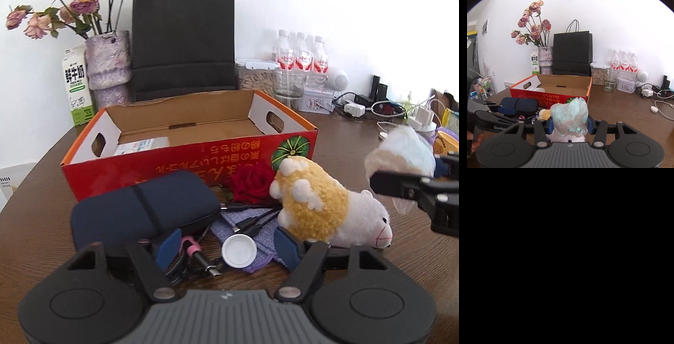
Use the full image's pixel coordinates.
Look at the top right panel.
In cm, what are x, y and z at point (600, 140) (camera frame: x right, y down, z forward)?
(2.1, 3.4, 6.1)

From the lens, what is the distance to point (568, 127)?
0.369ft

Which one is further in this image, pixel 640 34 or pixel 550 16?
pixel 550 16

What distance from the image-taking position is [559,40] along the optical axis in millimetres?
559

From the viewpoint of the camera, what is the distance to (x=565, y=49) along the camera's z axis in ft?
1.861

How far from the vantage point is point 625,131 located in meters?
0.075

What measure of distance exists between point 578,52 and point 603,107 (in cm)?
36.0

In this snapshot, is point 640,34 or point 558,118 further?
point 640,34

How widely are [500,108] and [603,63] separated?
23.97 inches

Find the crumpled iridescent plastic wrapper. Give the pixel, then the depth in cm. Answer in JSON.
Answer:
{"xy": [569, 117], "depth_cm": 11.2}

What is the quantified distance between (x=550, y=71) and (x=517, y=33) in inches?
16.95

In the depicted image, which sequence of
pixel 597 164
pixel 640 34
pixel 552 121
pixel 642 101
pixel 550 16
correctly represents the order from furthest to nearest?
1. pixel 550 16
2. pixel 640 34
3. pixel 642 101
4. pixel 552 121
5. pixel 597 164

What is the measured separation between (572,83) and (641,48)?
1.710 feet

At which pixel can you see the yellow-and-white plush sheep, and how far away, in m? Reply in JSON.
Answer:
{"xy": [544, 113], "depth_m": 0.201}

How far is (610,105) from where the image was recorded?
373 mm

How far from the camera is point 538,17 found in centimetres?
62.0

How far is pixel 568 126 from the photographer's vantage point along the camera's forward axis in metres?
0.112

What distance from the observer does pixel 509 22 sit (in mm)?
759

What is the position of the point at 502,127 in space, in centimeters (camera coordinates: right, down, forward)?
(-10.9, 5.4, 11.9)
